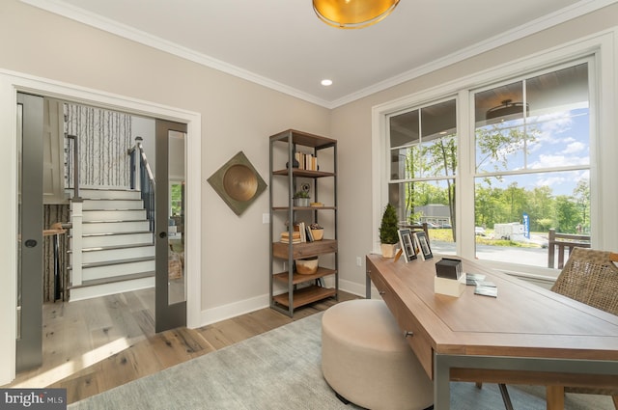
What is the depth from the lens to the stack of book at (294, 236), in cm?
310.7
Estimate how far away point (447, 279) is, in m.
1.324
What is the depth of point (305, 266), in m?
3.226
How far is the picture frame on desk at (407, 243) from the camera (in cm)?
207.8
